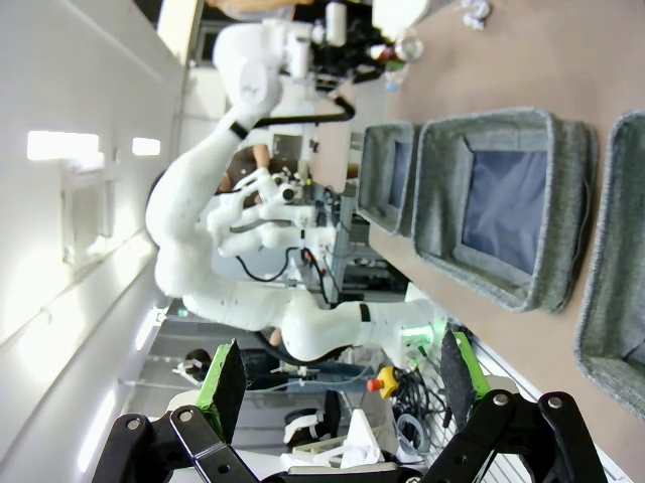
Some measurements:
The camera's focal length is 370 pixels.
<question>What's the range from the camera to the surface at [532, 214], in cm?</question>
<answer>41.9 cm</answer>
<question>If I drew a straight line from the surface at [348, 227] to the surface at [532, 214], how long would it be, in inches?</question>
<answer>61.2 in</answer>
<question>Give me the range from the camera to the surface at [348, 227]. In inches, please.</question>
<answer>77.4 in</answer>
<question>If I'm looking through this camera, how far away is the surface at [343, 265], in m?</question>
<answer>2.031 m</answer>
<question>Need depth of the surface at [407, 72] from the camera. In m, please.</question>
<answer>0.823 m</answer>
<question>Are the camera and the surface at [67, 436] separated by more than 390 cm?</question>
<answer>no</answer>
